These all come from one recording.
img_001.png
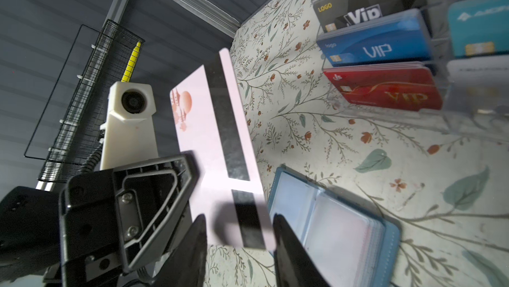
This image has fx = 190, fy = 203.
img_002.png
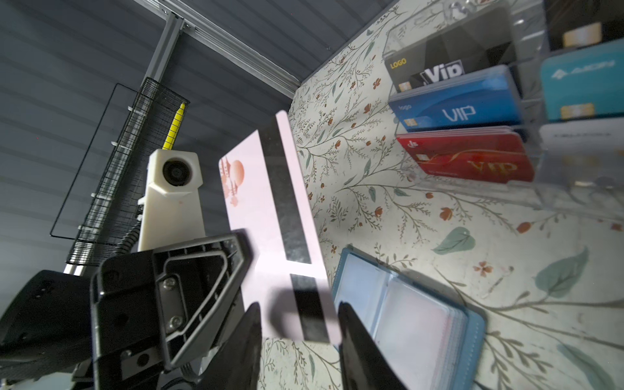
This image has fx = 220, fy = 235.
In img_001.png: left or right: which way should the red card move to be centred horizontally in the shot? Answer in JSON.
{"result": "left"}

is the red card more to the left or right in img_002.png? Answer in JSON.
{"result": "right"}

